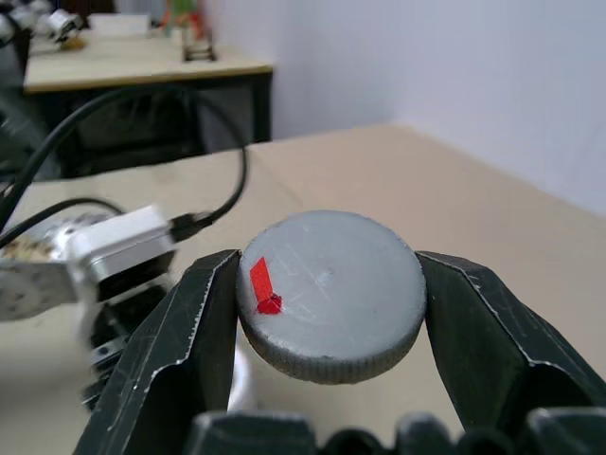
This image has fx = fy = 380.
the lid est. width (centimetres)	5
